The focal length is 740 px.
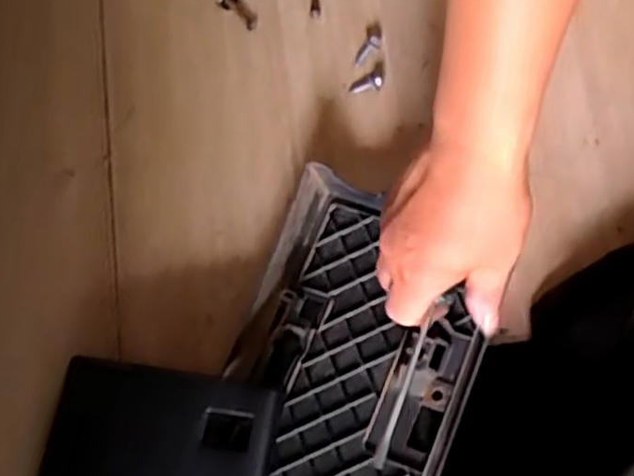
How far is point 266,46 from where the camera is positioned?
61.7 cm

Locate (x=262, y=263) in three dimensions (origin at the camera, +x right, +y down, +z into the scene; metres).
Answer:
(-0.039, 0.020, 0.567)

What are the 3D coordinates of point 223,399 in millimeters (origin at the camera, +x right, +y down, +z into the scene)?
(-57, 101, 468)

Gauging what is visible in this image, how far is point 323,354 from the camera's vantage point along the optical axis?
0.52 meters

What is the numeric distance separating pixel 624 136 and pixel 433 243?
0.26 m

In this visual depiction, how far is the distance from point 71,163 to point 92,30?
0.11m

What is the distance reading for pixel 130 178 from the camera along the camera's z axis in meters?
0.61

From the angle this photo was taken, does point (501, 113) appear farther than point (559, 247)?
No

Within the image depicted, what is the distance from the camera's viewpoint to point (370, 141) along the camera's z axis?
577 mm

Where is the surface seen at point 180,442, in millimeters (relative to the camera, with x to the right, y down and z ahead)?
(-84, 129, 474)

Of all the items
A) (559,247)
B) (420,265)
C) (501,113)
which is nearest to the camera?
(501,113)

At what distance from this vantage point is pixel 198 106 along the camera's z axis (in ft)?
2.02

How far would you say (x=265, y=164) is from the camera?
593 millimetres

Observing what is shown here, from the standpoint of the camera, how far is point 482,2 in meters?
0.33

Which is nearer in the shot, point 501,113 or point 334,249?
point 501,113

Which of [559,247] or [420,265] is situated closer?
[420,265]

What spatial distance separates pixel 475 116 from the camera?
35.7 centimetres

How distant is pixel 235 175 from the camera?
59.4cm

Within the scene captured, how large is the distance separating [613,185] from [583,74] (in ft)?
0.31

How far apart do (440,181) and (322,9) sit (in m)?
0.29

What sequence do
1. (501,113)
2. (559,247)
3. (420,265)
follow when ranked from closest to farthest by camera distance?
(501,113), (420,265), (559,247)

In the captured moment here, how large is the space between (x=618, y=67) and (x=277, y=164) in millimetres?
284

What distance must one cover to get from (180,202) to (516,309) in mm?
270
